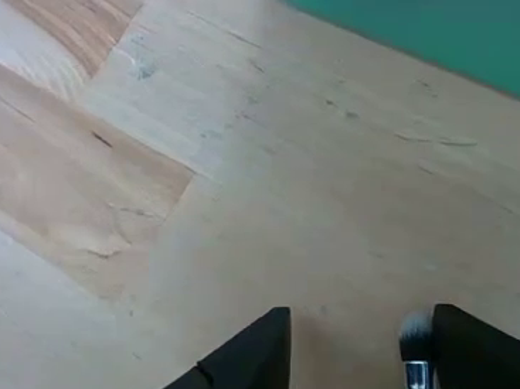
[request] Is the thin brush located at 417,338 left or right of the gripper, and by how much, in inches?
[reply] right: 0.4
